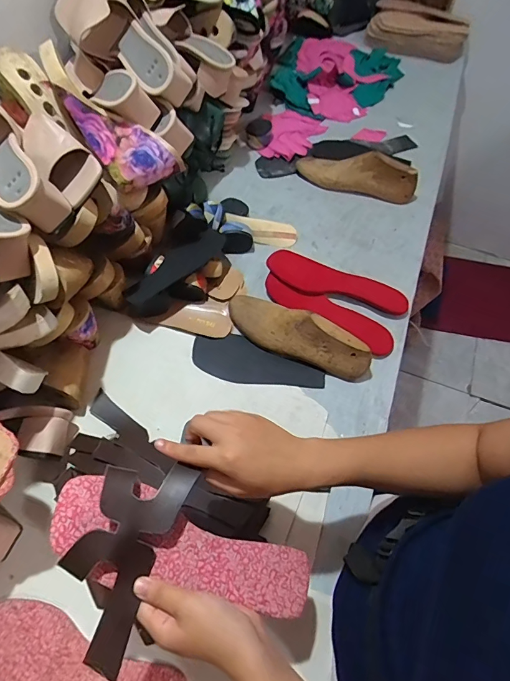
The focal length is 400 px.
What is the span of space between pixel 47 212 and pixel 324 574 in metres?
0.536

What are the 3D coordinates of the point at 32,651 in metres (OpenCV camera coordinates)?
(-0.247, 0.344, 0.447)

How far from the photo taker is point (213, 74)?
0.710m

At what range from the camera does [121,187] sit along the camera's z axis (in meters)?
0.584

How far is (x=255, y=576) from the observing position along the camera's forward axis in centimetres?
37.8

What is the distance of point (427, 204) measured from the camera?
0.837 metres

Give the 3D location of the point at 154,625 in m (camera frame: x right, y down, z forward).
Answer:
(-0.083, 0.234, 0.331)

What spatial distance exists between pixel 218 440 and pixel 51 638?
32.0cm

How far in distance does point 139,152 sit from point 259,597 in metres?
0.562

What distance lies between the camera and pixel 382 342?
0.652 meters

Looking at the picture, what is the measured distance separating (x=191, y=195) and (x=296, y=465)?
21.12 inches

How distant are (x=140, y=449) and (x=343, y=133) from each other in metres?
0.868

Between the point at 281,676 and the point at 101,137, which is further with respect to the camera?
the point at 101,137

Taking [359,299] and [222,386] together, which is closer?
[222,386]

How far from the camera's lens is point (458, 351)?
1.543 meters

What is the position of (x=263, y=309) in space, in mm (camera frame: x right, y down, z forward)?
(13, -49, 644)

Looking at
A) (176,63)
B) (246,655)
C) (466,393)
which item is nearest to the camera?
(246,655)

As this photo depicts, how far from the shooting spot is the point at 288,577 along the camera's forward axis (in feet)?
1.257

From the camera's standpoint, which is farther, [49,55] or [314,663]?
[49,55]

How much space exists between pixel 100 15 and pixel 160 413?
21.82 inches

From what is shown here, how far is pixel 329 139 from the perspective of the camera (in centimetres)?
94.1

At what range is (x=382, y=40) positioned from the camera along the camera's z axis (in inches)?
45.88

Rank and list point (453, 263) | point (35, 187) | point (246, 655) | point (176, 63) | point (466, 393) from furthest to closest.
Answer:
point (453, 263) > point (466, 393) > point (176, 63) > point (35, 187) > point (246, 655)
